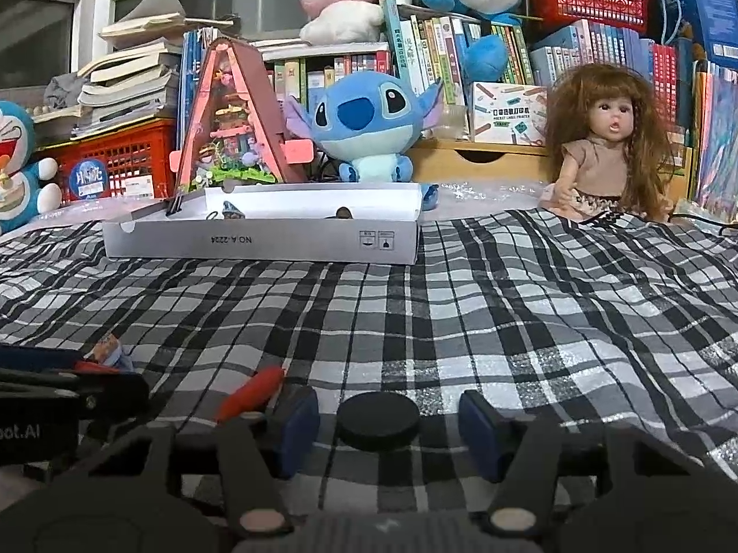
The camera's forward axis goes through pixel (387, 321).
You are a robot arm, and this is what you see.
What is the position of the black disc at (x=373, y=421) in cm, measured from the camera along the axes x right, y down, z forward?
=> (-0.6, 5.0, 16.1)
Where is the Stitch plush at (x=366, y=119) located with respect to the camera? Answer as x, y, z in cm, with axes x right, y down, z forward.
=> (-2.7, -21.4, 50.5)
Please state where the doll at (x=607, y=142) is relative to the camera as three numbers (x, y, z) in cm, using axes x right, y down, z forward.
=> (29.8, -20.4, 50.8)
